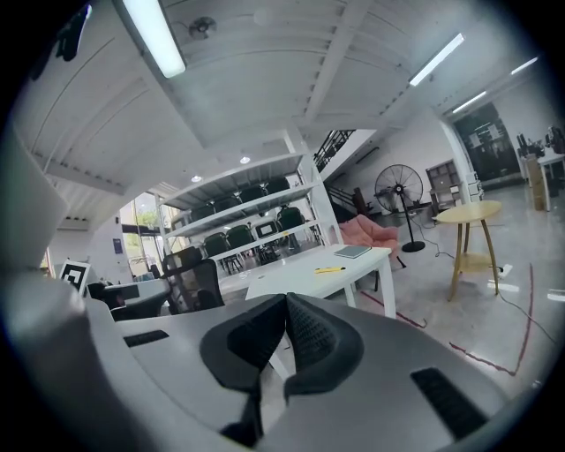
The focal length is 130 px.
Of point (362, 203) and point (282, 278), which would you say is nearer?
point (282, 278)

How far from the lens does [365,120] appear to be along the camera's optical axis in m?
2.830

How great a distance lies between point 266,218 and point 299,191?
2.108 feet

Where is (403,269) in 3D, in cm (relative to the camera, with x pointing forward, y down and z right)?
(184.4, 70.2, 206.3)

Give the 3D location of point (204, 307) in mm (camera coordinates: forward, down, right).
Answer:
(1100, 775, -802)

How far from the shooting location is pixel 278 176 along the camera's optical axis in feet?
8.100

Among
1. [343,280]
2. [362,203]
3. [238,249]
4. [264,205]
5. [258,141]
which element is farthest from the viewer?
[362,203]

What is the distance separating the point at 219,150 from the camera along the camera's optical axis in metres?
2.375

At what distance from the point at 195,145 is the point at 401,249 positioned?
490.4 cm

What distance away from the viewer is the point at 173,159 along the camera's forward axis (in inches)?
86.05

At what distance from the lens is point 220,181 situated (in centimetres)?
182.0

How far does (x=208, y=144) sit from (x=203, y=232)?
1835mm

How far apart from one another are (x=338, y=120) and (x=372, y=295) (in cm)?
387.2

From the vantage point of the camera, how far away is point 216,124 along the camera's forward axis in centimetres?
200.7

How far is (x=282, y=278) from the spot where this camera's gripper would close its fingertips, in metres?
0.976

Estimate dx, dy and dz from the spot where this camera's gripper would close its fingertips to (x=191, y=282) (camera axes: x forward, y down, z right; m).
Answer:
(1.035, 0.488, -0.947)

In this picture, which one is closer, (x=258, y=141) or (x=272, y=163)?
(x=272, y=163)

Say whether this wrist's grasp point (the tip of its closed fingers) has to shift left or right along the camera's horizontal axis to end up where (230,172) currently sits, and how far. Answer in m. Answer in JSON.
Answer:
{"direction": "left", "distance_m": 0.740}

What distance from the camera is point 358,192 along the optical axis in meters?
5.666

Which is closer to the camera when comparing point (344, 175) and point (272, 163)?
point (272, 163)

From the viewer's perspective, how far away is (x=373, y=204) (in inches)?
234.34

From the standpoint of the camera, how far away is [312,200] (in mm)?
2454

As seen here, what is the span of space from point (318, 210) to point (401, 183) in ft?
6.146

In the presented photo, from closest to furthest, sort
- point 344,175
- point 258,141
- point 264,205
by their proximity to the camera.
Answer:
point 264,205 < point 258,141 < point 344,175

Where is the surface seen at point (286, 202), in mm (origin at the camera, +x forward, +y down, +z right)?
(2518, -516, 25)

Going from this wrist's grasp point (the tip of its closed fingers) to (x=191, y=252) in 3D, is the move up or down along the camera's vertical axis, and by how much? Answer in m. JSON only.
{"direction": "down", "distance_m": 0.195}

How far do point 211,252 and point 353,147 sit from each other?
5.864 meters
